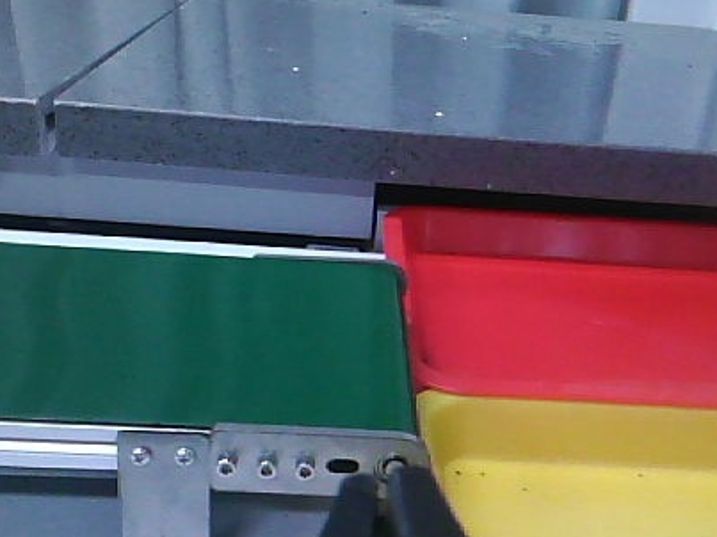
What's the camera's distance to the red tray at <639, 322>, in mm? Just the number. 566
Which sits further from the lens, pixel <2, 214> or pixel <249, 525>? pixel <2, 214>
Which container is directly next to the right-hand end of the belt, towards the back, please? The red tray
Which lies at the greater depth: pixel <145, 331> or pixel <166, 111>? pixel <166, 111>
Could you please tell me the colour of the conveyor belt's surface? Dark green
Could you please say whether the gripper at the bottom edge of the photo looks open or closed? It looks closed or nearly closed
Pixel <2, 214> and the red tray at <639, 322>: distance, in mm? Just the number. 451
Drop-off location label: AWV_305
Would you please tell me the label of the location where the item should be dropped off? The drop-off location label is AWV_305.
